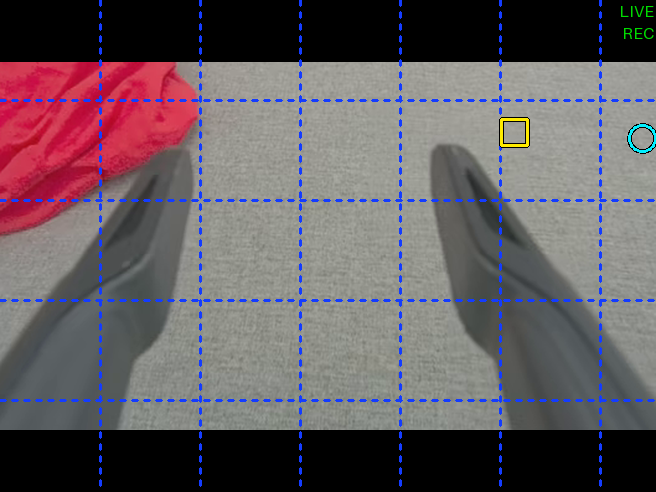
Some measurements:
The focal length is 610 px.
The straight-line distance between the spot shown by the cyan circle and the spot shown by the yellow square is 6.8 centimetres.
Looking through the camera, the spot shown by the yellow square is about 33.7 centimetres away.
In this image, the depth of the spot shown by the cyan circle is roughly 33.6 centimetres.
